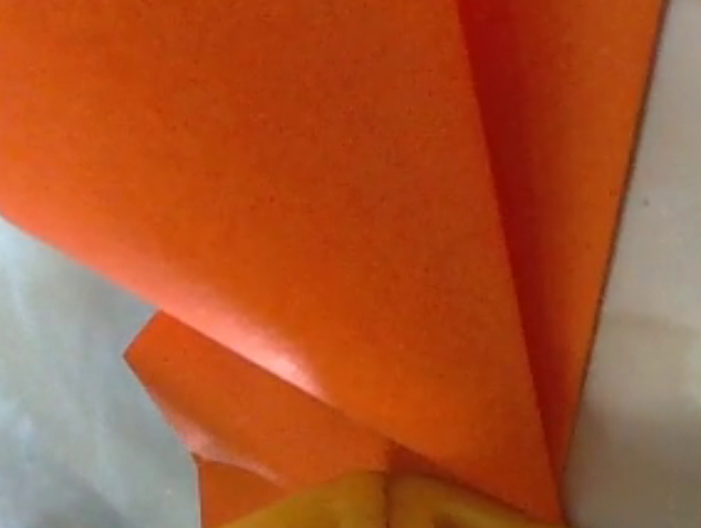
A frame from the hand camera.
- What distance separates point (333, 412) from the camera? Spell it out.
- ten centimetres
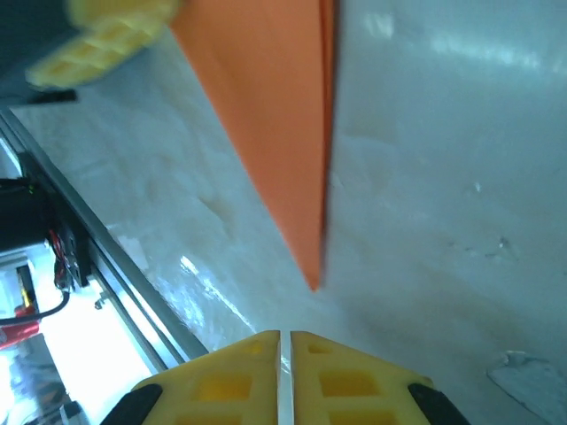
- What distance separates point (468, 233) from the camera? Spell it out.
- seven centimetres
